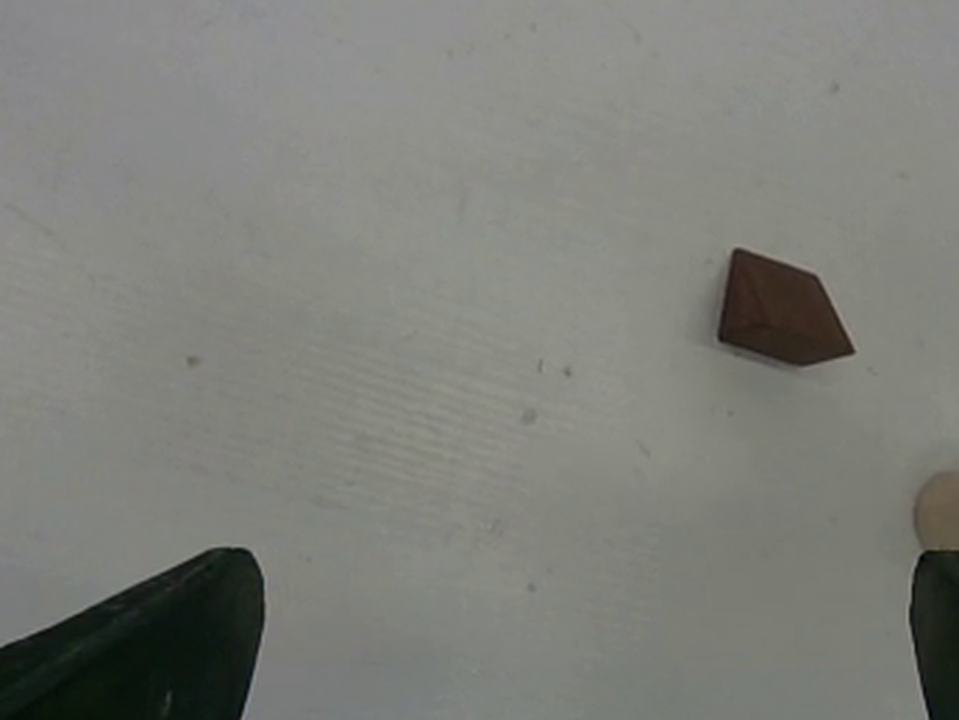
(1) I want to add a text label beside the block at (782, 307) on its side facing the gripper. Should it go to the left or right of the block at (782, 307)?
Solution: Left.
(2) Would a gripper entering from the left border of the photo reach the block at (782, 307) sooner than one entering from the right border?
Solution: No.
